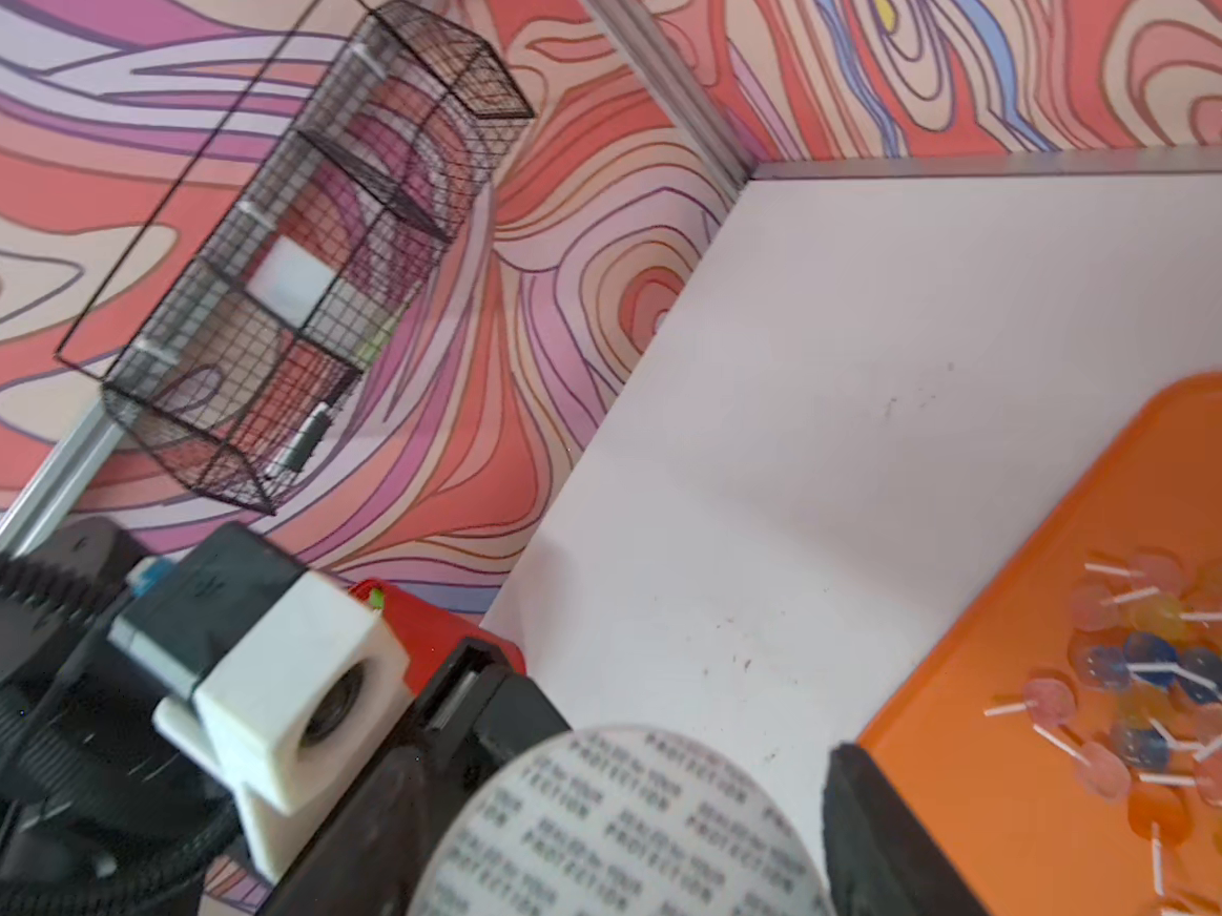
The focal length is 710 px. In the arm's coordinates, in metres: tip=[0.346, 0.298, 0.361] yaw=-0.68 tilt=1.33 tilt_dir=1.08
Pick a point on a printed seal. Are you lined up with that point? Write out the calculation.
Printed seal: at (621, 870)
Where the gripper would land if it went straight down: (637, 787)
Gap right in the picture: about 0.009 m (as if seen from straight overhead; perspective puts the point's pixel left of the landing spot)
Gap up in the picture: about -0.013 m
Picture right, in the arm's axes = (cos(yaw), sin(yaw)) = (cos(-0.68), sin(-0.68)) = (0.778, -0.629)
Picture up, in the arm's axes = (-sin(yaw), cos(yaw)) = (0.629, 0.778)
Move = gap right * picture right + gap up * picture up = 0.009 * (0.778, -0.629) + (-0.013) * (0.629, 0.778) = (-0.001, -0.016) m
Goal = tip + move = (0.346, 0.298) + (-0.001, -0.016) = (0.345, 0.282) m
Length of the move = sqrt((-0.001)^2 + (-0.016)^2) = 0.016 m
Lined up (within 0.02 m)? 0.016 < 0.02, so yes
